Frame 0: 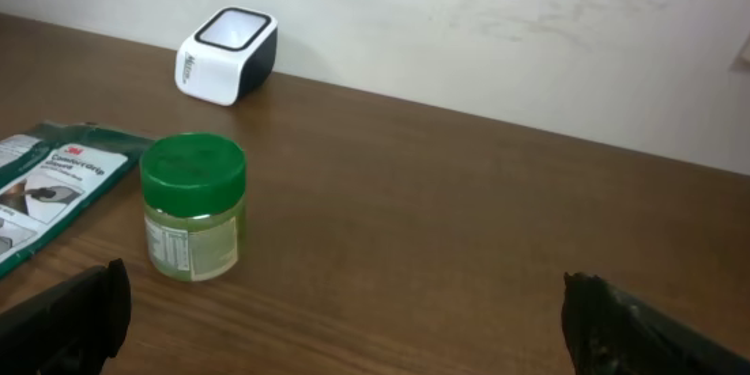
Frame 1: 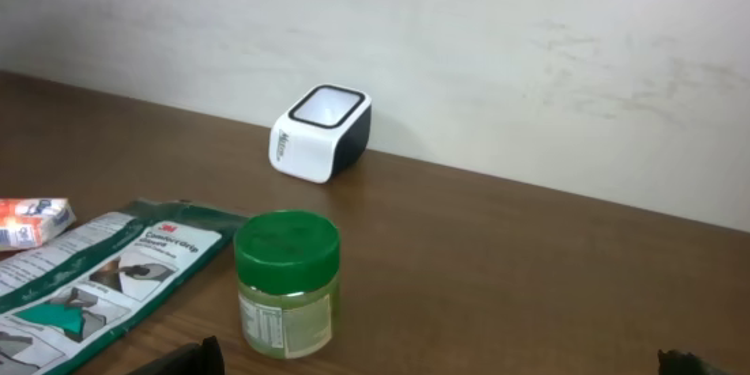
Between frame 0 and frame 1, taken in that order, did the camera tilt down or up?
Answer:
up
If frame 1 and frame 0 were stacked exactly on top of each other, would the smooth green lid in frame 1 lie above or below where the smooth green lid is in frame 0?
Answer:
below
